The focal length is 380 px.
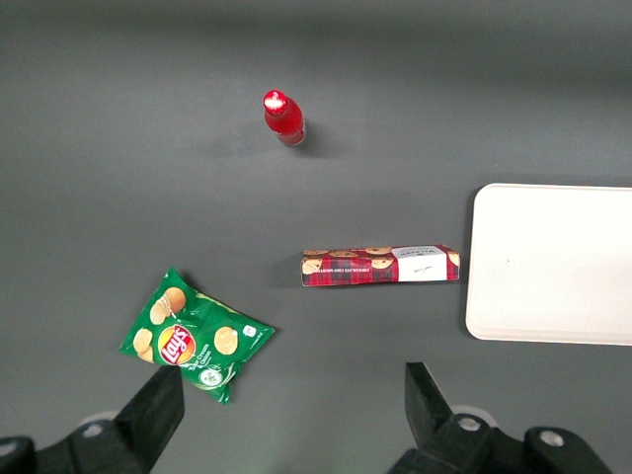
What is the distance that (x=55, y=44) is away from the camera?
1.900 ft

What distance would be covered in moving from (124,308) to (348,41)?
0.555m

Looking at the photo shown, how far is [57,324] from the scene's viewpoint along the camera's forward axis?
0.634m

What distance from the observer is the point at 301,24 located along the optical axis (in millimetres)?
578

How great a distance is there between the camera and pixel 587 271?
618 millimetres

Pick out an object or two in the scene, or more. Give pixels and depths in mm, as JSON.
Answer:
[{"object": "tray", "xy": [554, 261], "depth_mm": 617}, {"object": "red bottle", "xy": [283, 118], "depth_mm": 455}, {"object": "red cookie box", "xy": [380, 265], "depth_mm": 548}, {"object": "green chips bag", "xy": [197, 334], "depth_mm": 598}]

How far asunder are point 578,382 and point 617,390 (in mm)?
67

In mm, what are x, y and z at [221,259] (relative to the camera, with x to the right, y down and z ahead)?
(-158, 28, 624)

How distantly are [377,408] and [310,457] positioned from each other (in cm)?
14.9

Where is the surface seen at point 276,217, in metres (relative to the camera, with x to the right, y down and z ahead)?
(-0.067, -0.039, 0.616)

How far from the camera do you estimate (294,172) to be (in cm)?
60.6

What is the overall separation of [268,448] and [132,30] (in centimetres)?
71.6

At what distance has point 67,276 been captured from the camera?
62.3cm

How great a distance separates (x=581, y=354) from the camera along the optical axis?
63.7 cm

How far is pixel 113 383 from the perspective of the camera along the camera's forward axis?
64.8cm
